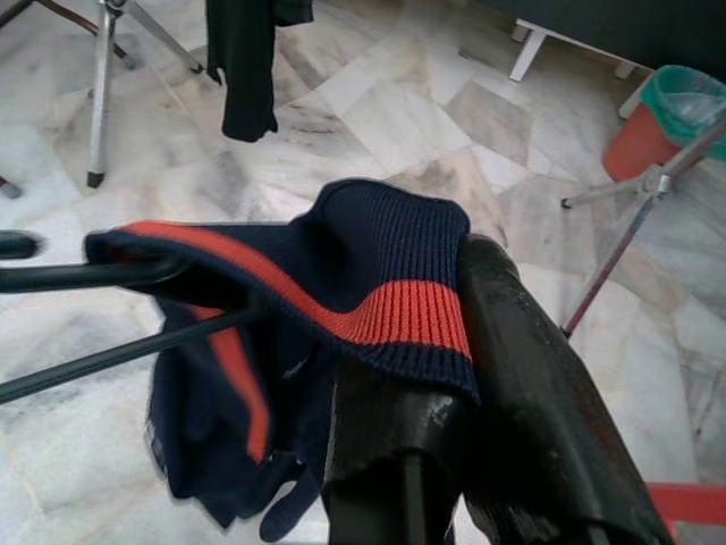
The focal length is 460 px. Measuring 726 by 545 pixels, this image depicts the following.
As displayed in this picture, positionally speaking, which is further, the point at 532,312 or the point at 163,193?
the point at 163,193

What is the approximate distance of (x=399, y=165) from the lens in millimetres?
1175

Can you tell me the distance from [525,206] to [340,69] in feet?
2.151

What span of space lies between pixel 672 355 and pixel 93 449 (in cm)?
119.5

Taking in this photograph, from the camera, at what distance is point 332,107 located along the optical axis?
1238mm

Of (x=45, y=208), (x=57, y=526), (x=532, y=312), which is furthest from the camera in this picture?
(x=45, y=208)

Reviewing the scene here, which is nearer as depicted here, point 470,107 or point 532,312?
point 532,312

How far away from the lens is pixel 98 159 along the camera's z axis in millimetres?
923

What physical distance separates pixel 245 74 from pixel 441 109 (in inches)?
27.97

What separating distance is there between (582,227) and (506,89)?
1.750 ft

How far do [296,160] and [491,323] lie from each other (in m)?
1.100

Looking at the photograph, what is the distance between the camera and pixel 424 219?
7.7cm

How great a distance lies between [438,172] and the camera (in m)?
1.191

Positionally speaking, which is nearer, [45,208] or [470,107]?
[45,208]

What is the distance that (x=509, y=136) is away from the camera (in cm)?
132.3

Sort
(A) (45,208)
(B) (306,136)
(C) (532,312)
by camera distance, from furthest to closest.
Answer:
(B) (306,136) → (A) (45,208) → (C) (532,312)

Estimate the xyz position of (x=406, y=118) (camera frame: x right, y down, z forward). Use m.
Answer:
(0.117, -0.419, 1.273)

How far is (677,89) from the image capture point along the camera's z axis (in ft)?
3.985

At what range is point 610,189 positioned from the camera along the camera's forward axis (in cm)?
103.1

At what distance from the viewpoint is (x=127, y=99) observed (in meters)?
1.098

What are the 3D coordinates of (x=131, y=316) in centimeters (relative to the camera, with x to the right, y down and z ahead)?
(-43.4, 8.7, 84.7)

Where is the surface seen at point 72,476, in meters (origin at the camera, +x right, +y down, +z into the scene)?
(-0.461, 0.325, 0.717)

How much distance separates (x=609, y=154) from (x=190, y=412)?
139.3 centimetres
